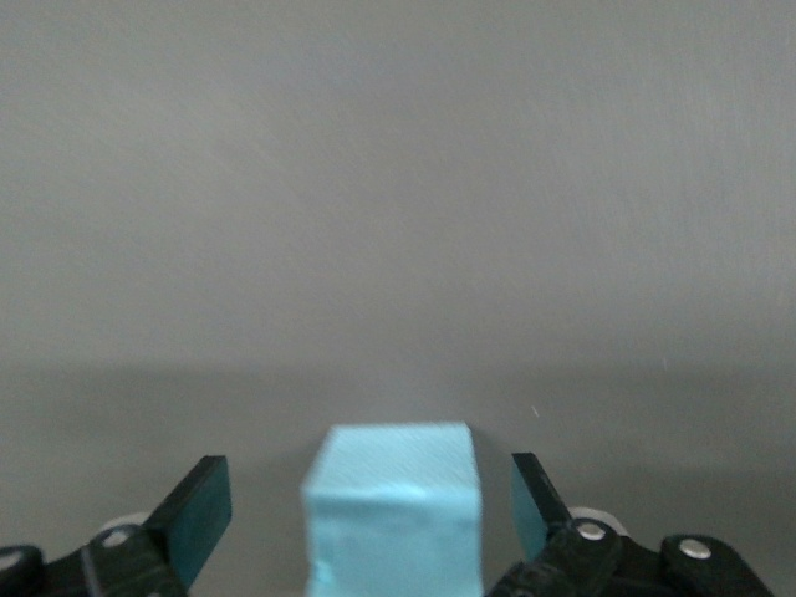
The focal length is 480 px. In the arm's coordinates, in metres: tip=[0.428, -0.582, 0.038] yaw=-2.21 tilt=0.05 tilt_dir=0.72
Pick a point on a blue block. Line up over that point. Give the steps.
Blue block: pixel (392, 515)
Where the gripper would land: (371, 486)
Error right in the image ≈ 0.008 m
Error up in the image ≈ -0.007 m
Image right, in the arm's axes = (cos(yaw), sin(yaw)) = (cos(-2.21), sin(-2.21)) = (-0.597, -0.803)
Image up, in the arm's axes = (-sin(yaw), cos(yaw)) = (0.803, -0.597)
Move = error right × image right + error up × image up = 0.008 × (-0.597, -0.803) + (-0.007) × (0.803, -0.597) = (-0.010, -0.002) m
Goal = tip + move = (0.428, -0.582) + (-0.010, -0.002) = (0.418, -0.584) m
Distance to move = √((-0.010)² + (-0.002)²) = 0.010 m
Lined up already (within 0.02 m)? 0.010 < 0.02, so yes
